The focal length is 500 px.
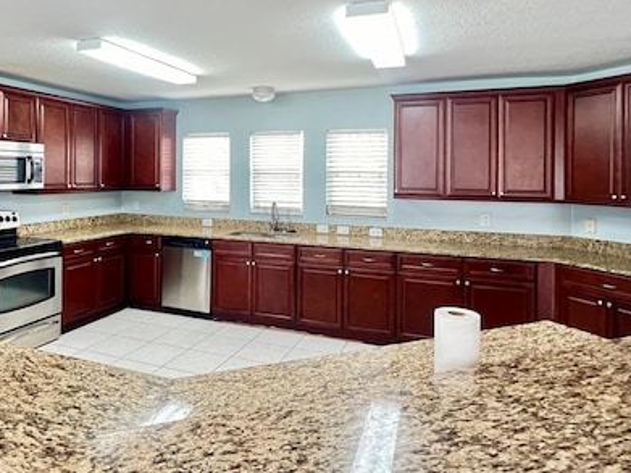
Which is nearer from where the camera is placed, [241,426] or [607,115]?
[241,426]

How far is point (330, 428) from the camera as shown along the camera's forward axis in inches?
32.3

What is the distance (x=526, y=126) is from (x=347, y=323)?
2.36 metres

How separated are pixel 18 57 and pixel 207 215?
280 centimetres

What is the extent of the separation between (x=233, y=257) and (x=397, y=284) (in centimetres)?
166

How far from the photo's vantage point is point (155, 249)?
5.34 meters

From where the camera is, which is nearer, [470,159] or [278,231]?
[470,159]

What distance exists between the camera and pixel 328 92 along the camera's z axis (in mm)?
5278

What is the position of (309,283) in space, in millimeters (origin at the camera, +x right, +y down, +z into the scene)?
(-83, 440, 4877)

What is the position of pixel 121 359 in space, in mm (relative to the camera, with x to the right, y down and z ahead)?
(-1617, 1015, 4060)

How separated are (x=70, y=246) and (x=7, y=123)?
50.0 inches

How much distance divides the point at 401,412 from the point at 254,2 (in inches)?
89.0

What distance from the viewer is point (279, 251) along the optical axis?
16.3 feet

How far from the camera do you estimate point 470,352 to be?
1.35 metres

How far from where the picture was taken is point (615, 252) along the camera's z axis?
4.53m

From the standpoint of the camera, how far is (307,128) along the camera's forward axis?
17.8 feet

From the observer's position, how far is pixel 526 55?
3.82 m

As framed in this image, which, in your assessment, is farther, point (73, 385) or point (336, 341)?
point (336, 341)

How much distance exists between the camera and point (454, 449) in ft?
2.49

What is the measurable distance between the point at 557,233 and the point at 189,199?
3.91 m

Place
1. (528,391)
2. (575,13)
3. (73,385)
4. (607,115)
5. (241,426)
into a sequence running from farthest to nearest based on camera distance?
(607,115) > (575,13) > (73,385) > (528,391) > (241,426)

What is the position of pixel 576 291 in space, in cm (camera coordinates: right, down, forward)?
(197, 40, 414)

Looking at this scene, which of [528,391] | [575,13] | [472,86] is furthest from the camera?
[472,86]
